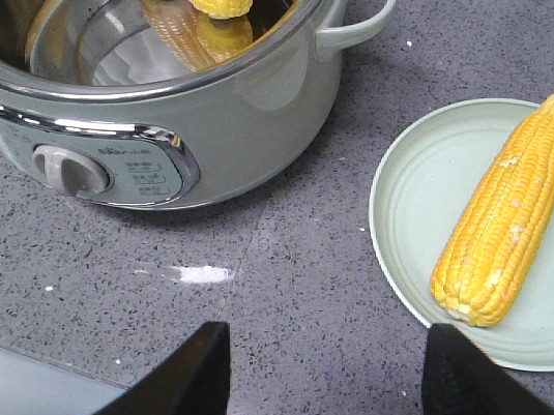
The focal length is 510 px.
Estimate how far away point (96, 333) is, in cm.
33.4
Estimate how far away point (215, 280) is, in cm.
35.1
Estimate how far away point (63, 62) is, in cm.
36.1
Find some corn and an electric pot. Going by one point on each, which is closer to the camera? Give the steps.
Corn: pixel (491, 248), depth ≈ 31.2 cm
Electric pot: pixel (116, 123), depth ≈ 25.9 cm
Compare the depths: 25.9 < 31.2
Closer: electric pot
